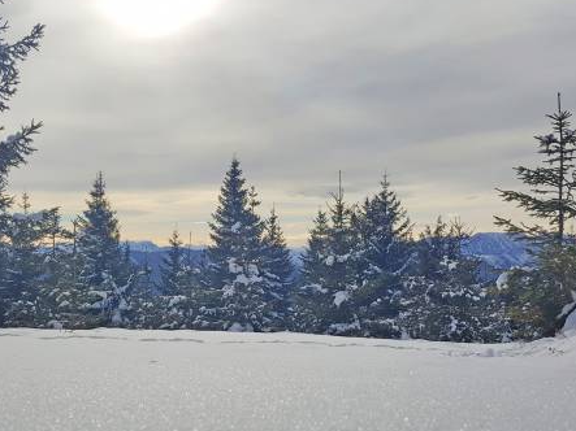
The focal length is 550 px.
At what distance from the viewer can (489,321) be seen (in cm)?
3558

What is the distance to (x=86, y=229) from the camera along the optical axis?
34924 mm

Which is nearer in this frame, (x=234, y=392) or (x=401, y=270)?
(x=234, y=392)

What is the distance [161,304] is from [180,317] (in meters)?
5.59

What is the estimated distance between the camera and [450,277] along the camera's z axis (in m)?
35.6

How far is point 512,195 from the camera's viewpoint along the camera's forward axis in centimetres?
1845

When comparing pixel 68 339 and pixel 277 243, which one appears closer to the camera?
pixel 68 339

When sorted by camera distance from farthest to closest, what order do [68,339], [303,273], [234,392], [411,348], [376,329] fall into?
[303,273]
[376,329]
[411,348]
[68,339]
[234,392]

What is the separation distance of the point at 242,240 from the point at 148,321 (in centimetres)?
963

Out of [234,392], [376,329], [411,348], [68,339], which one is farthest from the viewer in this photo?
[376,329]

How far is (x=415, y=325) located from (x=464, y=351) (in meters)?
27.1

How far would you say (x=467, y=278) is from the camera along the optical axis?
36.2m

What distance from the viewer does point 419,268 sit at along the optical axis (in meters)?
36.1

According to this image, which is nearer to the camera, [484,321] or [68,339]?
[68,339]

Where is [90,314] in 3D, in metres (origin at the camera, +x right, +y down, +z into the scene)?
(-11.68, 5.89, 31.86)

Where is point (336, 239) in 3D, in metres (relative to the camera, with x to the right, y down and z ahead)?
(2.95, 1.51, 34.16)

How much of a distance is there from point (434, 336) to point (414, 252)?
5927mm

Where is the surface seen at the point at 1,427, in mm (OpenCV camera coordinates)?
(-777, 578, 1446)

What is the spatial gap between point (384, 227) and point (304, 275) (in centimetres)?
618

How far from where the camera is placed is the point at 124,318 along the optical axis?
33644 millimetres

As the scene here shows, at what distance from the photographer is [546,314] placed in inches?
569

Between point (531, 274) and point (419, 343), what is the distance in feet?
33.1

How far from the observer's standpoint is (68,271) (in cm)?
3180
